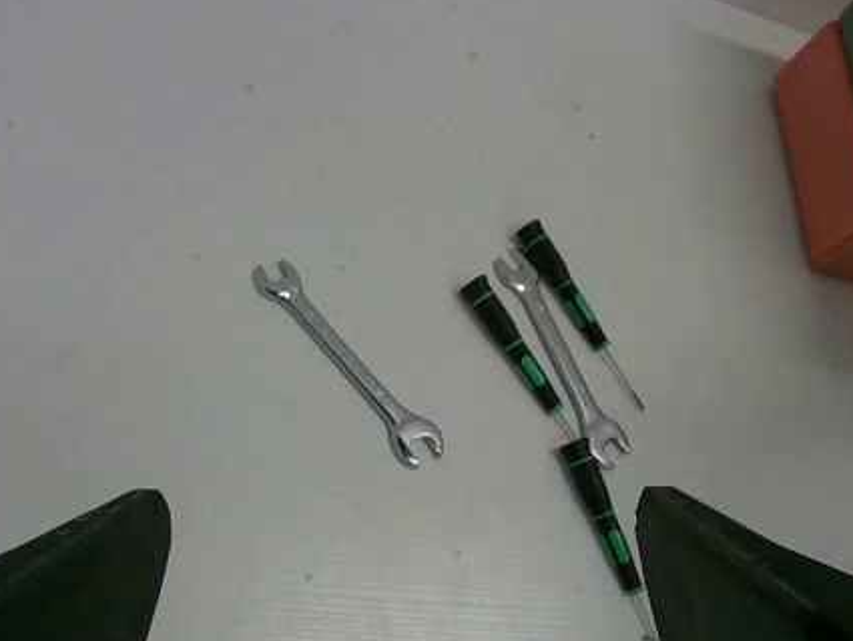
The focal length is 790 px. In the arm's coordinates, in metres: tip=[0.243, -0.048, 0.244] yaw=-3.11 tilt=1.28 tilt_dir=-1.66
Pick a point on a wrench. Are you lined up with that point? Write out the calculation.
Wrench: pixel (286, 290)
Spot straight below the gripper: (227, 632)
Offset right in the image: about 0.016 m
Offset up in the image: about 0.184 m
Image right, in the arm's axes = (cos(yaw), sin(yaw)) = (cos(-3.11), sin(-3.11)) = (-1.000, -0.032)
Image up, in the arm's axes = (-sin(yaw), cos(yaw)) = (0.032, -1.000)
Move = offset right * image right + offset up * image up = 0.016 * (-1.000, -0.032) + 0.184 * (0.032, -1.000) = (-0.010, -0.185) m
Goal = tip + move = (0.243, -0.048) + (-0.010, -0.185) = (0.233, -0.233) m
Distance to move = sqrt((-0.010)^2 + (-0.185)^2) = 0.185 m
Lined up (within 0.02 m)? 0.185 >= 0.02, so no
